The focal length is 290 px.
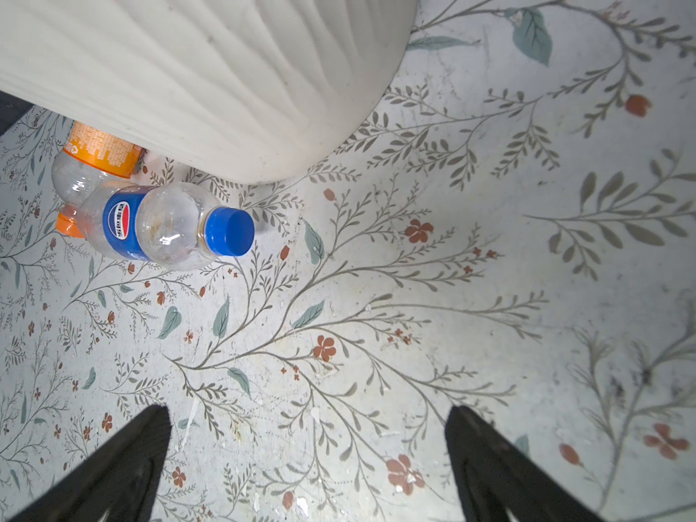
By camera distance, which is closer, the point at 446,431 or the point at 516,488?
the point at 516,488

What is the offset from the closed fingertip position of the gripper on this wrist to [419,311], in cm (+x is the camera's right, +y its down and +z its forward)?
(5.3, -2.2, 8.0)

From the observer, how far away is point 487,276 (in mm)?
165

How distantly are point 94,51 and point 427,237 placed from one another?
0.545 ft

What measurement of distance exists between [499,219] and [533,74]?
2.92 inches

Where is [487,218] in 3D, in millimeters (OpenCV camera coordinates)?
(73, -21, 168)

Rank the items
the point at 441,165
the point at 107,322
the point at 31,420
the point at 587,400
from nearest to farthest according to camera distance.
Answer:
1. the point at 587,400
2. the point at 441,165
3. the point at 107,322
4. the point at 31,420

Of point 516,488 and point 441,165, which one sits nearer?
point 516,488

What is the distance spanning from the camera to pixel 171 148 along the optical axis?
150 millimetres

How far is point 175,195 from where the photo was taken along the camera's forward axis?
185mm

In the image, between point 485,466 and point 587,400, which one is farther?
point 587,400

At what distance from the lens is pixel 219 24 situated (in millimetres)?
95

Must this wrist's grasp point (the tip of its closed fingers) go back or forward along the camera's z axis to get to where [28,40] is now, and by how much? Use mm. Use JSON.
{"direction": "back", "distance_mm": 18}

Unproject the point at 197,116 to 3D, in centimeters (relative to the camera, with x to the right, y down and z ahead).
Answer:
(-7.0, -6.3, 12.6)

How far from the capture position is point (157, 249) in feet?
0.599

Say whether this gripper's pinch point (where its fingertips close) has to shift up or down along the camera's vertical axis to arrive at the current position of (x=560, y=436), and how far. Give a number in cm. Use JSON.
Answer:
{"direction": "down", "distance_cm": 2.6}

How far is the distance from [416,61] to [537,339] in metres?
0.164

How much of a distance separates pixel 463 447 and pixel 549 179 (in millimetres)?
130

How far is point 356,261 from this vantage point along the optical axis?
190mm

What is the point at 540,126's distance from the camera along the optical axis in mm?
164

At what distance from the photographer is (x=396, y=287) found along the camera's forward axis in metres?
0.180

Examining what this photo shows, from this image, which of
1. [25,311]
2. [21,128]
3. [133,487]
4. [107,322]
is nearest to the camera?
[133,487]

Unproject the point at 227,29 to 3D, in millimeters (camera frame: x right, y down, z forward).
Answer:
(-43, -78, 98)

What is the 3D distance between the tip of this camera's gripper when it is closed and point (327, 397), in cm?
9.7

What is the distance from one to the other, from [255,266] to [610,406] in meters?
0.204

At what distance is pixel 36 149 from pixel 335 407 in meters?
0.548

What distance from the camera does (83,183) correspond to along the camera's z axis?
23.5cm
